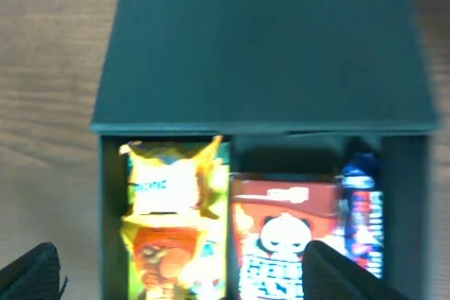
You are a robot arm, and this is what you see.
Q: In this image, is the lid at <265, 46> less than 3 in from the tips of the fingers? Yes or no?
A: No.
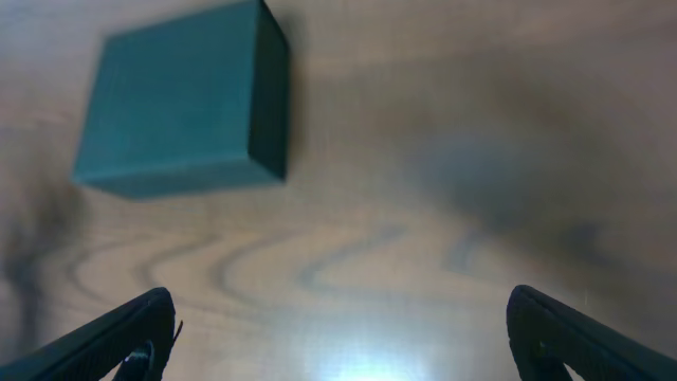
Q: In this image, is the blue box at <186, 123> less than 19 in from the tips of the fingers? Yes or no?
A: Yes.
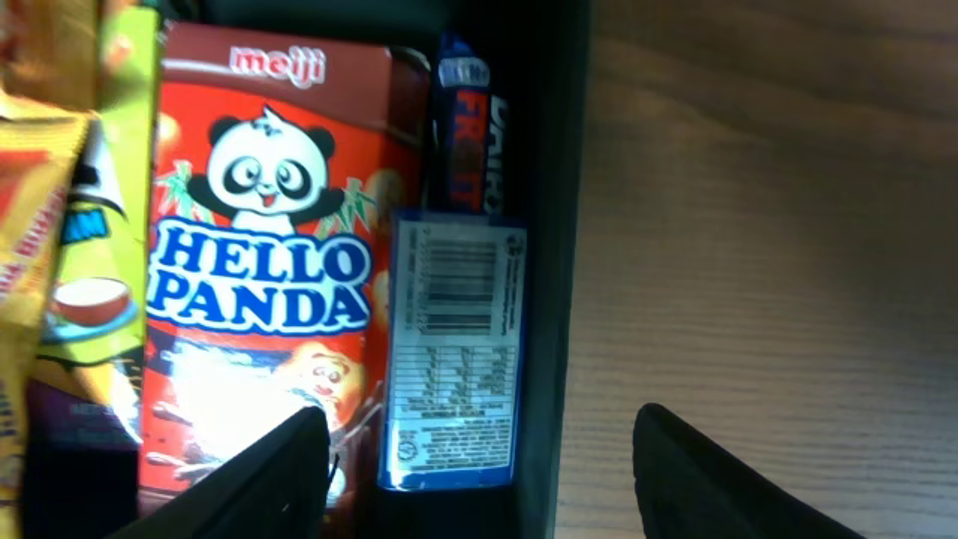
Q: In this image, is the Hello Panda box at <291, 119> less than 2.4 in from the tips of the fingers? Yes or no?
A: No.
